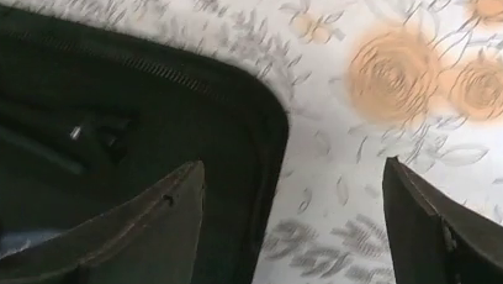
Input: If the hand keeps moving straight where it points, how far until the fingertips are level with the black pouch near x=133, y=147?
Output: ~42 millimeters
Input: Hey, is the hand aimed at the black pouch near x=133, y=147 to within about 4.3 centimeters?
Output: no
